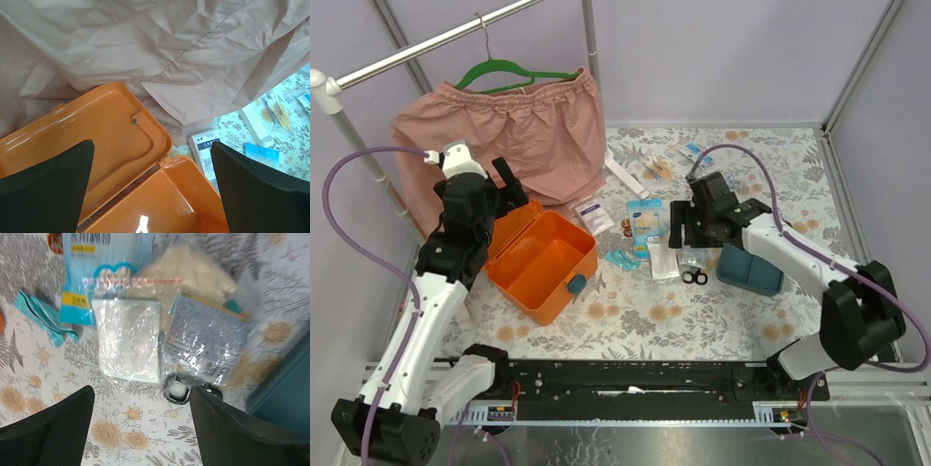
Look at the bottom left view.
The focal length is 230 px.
Which way is the light blue packet at (92, 270) from the fingertips, left or right, and how far in cm?
Left by 4.9 cm
By how much, and which way, is the turquoise wrapper at (44, 317) off to the side of the gripper in cm?
Left by 11.0 cm
How far should I advance the hand so its fingertips are level with the light blue packet at (92, 270) in cm?
Roughly 12.6 cm
